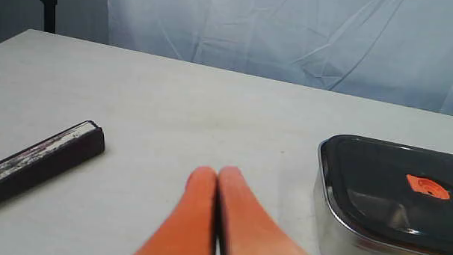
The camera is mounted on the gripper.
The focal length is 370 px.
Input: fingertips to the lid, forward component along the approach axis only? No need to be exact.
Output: 8 inches along the approach axis.
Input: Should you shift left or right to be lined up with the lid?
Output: Confirmed: right.
